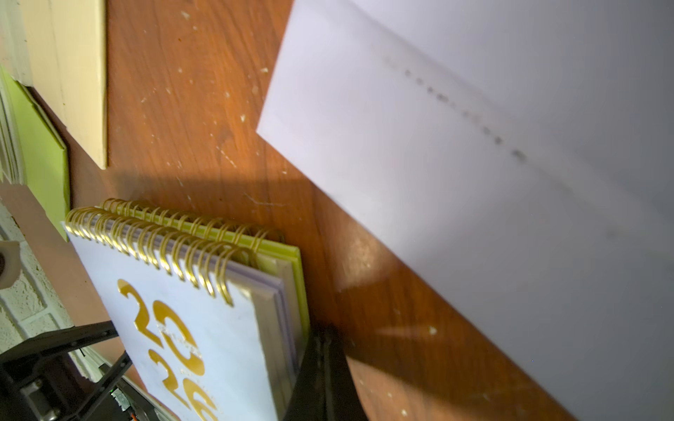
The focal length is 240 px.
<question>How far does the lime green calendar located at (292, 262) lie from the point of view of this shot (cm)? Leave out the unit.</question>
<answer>7.8</answer>
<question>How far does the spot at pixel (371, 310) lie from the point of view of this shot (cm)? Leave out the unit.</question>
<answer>7.7</answer>
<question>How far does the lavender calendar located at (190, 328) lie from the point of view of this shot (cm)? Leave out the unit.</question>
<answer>9.4</answer>
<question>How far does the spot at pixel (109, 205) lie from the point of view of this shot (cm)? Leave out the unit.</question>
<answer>12.0</answer>
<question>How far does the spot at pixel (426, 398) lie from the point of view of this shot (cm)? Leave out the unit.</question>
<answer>7.8</answer>
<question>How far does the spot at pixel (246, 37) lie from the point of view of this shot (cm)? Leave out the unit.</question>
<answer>6.7</answer>
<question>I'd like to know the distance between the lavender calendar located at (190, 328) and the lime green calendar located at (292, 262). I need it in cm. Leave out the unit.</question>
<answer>5.4</answer>
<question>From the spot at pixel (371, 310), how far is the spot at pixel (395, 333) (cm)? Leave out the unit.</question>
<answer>1.0</answer>
